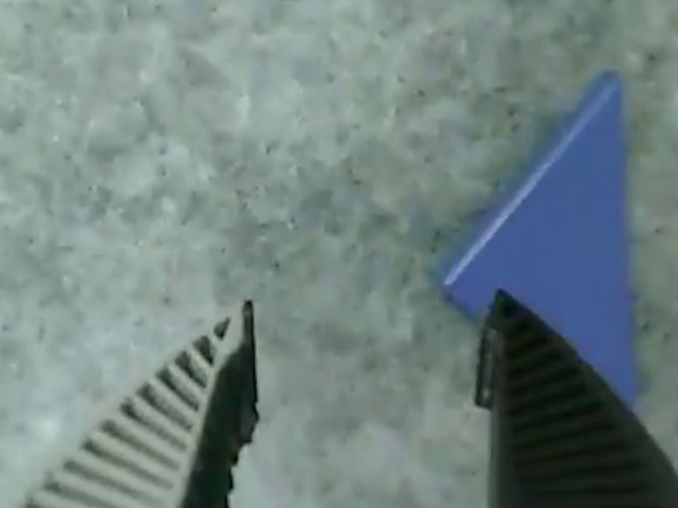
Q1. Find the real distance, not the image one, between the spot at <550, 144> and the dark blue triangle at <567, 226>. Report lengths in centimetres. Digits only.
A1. 1.5

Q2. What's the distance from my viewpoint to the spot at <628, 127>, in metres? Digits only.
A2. 0.146

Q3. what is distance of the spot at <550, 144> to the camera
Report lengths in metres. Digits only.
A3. 0.138

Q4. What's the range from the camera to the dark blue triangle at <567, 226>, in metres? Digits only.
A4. 0.137

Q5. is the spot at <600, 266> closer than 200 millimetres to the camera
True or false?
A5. True

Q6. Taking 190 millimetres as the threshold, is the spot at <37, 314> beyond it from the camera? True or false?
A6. False

